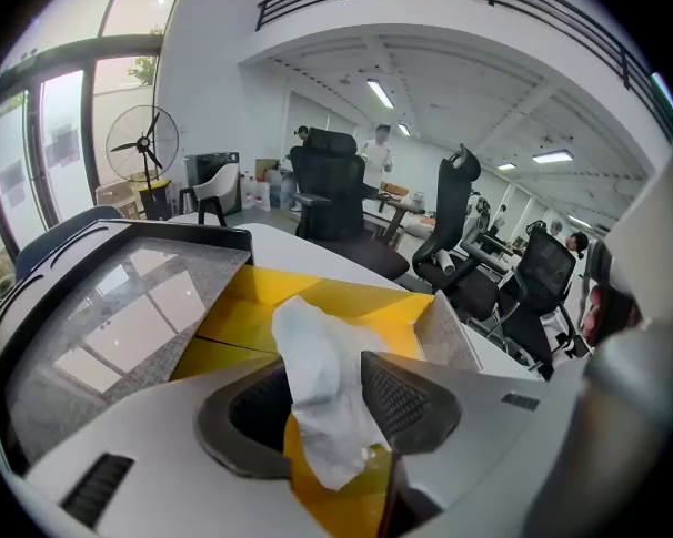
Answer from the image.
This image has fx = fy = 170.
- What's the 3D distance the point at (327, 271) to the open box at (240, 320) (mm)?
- Roughly 132 mm.
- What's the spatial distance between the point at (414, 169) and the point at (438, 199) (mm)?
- Roughly 5454 mm.
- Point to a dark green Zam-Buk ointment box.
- This photo doesn't show any dark green Zam-Buk ointment box.
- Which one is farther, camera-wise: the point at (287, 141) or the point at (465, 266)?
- The point at (287, 141).
